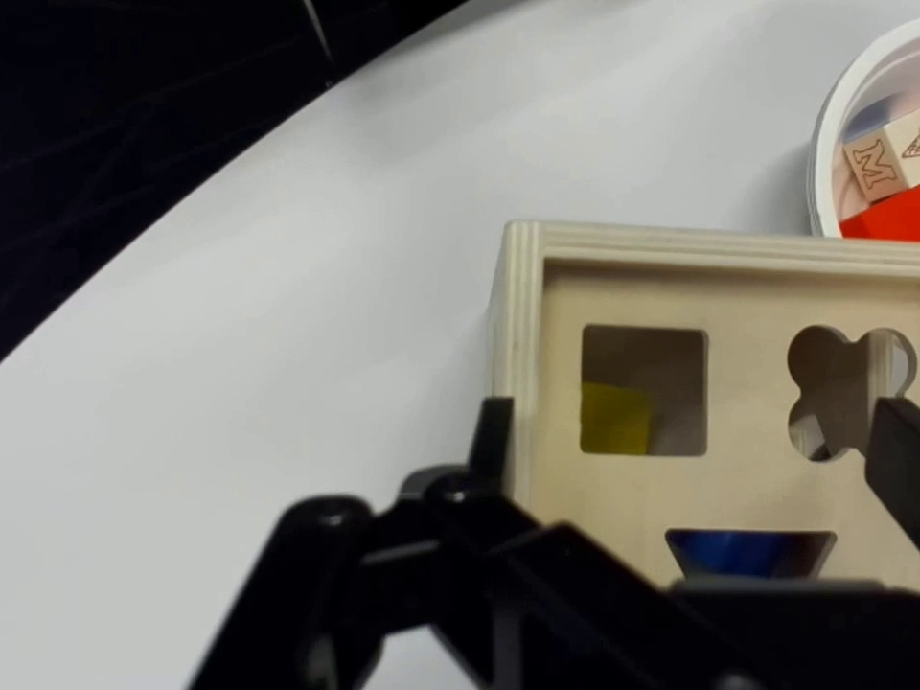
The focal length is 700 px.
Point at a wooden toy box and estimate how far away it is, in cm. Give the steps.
Position in the image: (666, 312)
Opposite edges: (741, 529), (758, 236)
Apparent size = sqrt((758 - 741)^2 + (529 - 236)^2) = 293 px
True size ≈ 7.6 cm
Distance = focal length * true size / apparent size = 700 * 7.6 / 293 = 18.2 cm
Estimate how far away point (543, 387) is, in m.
0.177
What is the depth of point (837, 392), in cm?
20.1
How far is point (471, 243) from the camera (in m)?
0.315
